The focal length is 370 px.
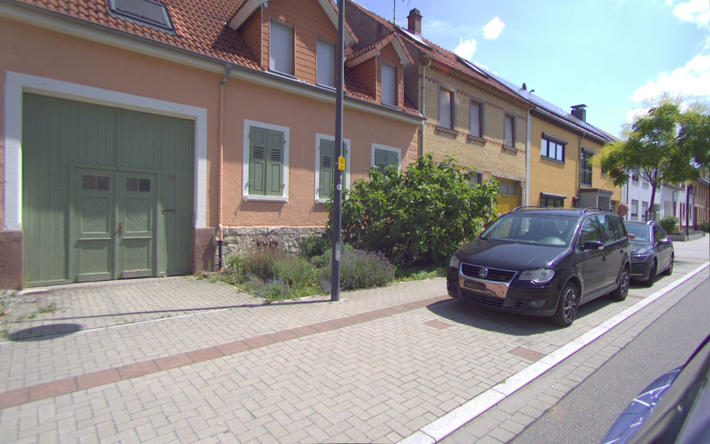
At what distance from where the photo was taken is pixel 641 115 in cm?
1485

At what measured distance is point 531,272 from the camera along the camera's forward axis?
16.6 feet

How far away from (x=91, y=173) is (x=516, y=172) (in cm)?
1665

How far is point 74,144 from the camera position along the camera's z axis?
23.1 feet

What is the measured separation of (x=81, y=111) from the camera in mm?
7094

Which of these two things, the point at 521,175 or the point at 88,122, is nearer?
the point at 88,122

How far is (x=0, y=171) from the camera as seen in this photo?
6.26 m

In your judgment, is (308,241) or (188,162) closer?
(188,162)

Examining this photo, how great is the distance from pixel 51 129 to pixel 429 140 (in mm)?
10804

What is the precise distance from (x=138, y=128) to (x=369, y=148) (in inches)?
251

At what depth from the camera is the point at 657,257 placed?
27.0ft

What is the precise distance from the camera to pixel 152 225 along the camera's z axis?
26.0 ft

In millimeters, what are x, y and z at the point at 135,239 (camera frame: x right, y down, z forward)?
(-4511, 435, 7697)

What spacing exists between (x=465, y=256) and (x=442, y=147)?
9011 mm

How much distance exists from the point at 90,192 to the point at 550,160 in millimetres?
20545

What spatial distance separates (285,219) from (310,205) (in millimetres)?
864

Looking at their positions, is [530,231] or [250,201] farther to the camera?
[250,201]

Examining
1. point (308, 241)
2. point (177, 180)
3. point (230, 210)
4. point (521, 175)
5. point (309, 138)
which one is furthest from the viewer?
point (521, 175)

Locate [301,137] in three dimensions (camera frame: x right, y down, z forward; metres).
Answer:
(-1.34, -2.10, 9.98)

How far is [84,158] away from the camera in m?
7.15

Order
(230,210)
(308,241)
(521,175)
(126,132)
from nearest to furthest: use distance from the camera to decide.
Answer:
(126,132) < (230,210) < (308,241) < (521,175)

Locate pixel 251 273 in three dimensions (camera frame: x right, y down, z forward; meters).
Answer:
(-1.98, 1.07, 7.33)

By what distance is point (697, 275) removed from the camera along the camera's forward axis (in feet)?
33.0
